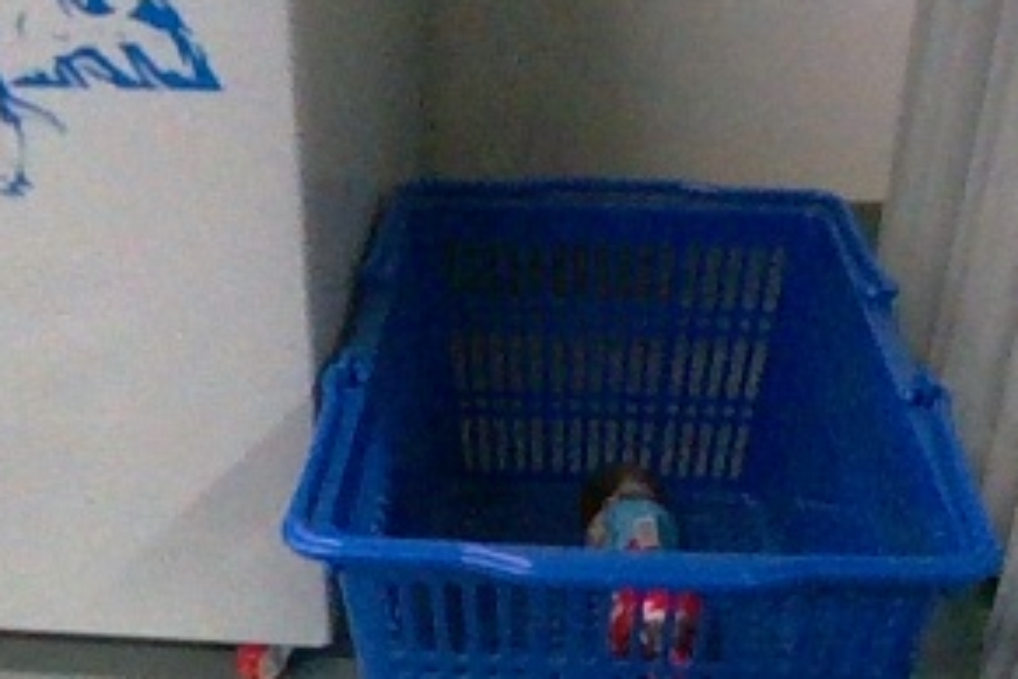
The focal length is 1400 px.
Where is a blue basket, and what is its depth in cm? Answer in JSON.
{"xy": [550, 330], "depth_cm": 104.2}
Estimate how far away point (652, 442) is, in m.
1.086
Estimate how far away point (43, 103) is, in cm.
69.1
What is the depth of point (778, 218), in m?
0.989
